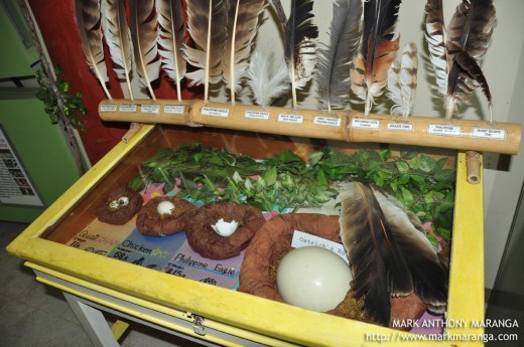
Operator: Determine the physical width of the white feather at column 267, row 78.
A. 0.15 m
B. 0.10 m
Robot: B
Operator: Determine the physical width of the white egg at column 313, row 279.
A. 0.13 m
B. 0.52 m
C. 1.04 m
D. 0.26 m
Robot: A
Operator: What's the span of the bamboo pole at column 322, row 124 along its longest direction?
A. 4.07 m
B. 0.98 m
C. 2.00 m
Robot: B
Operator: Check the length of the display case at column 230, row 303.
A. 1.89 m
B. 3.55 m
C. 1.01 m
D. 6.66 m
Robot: C
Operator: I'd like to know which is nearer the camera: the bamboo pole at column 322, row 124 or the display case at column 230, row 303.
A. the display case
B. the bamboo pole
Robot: A
